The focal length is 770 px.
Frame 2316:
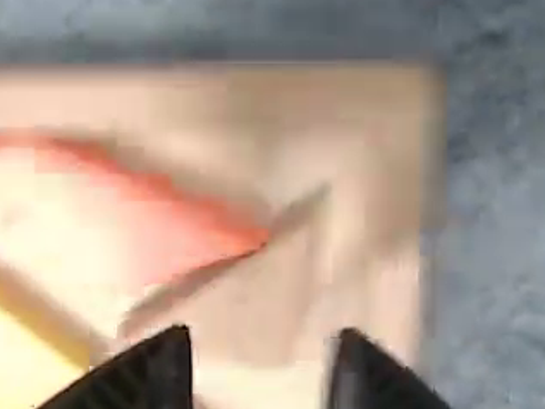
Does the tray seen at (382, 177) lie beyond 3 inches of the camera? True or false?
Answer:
true
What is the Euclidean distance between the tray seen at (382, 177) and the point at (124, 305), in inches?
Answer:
2.2
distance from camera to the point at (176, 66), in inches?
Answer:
5.4
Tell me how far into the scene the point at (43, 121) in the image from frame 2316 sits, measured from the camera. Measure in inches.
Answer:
5.3
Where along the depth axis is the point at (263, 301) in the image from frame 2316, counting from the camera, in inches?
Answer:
6.0
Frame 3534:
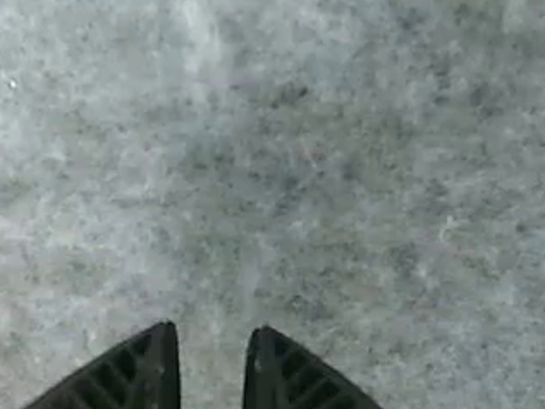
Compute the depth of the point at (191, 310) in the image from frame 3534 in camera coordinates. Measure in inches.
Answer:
5.4
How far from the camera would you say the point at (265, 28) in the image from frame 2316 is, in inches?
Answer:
5.3
